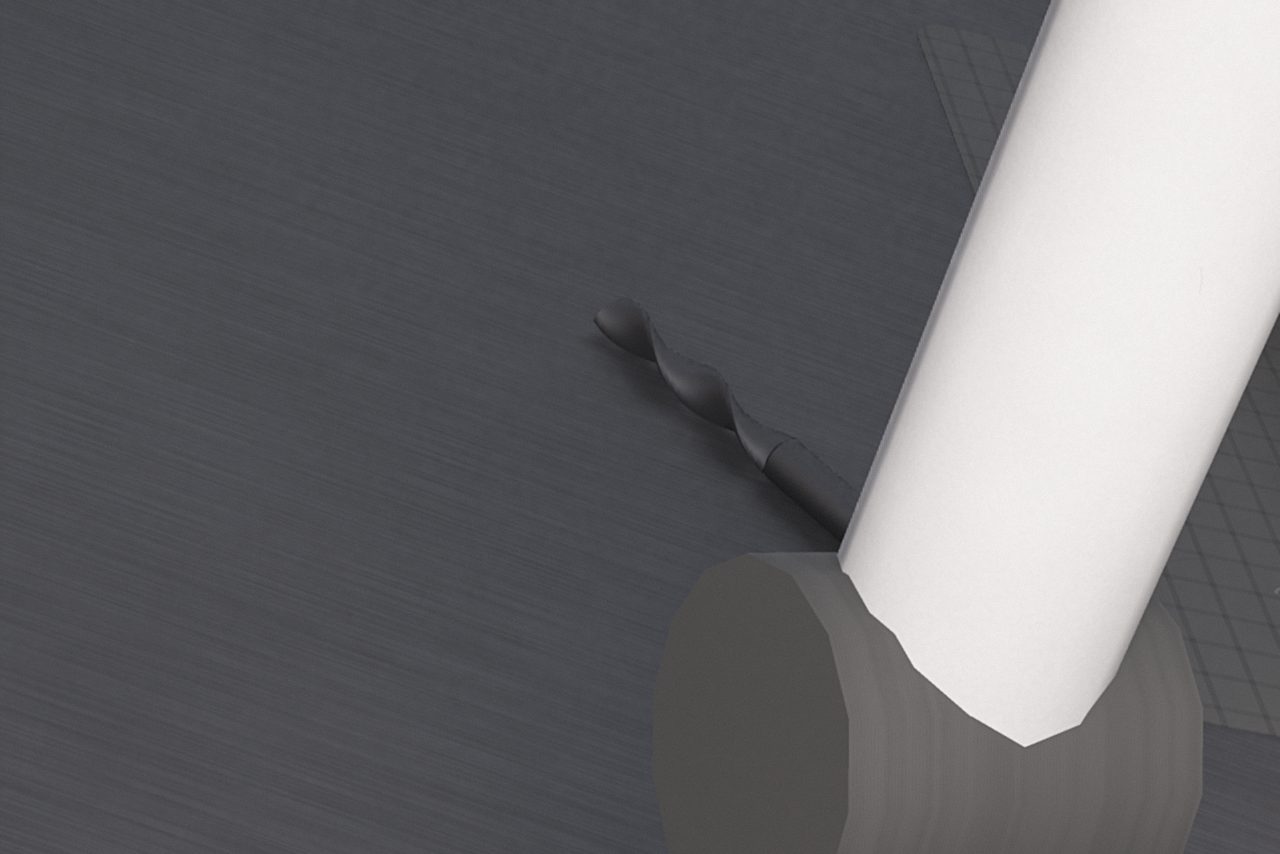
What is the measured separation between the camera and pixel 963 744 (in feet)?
1.29

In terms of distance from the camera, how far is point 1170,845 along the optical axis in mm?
415

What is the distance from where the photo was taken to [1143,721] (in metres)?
0.41

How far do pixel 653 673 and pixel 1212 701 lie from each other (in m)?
0.14

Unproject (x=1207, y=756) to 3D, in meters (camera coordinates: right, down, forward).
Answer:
(0.123, 0.071, 0.658)

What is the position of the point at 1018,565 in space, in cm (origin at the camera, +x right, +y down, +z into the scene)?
(4.8, 1.7, 38.4)

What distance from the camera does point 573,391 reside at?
0.70m

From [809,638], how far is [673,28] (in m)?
0.50

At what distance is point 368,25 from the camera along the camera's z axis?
2.673 ft

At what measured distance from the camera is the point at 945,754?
0.39 m

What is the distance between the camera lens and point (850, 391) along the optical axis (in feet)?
2.42

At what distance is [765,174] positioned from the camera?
32.13 inches

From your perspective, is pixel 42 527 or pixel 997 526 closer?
pixel 997 526

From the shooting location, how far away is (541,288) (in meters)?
0.73

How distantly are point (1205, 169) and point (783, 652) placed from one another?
0.09 m

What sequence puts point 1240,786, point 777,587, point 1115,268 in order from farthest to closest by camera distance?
1. point 1240,786
2. point 777,587
3. point 1115,268

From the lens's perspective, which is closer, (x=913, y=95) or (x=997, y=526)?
(x=997, y=526)

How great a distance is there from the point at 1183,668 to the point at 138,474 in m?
0.27

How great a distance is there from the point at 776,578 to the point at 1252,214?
0.08 m

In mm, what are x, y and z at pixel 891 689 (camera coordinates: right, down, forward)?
(32, 34, 391)

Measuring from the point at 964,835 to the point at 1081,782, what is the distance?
0.061 feet

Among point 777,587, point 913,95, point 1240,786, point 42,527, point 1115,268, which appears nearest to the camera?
point 1115,268
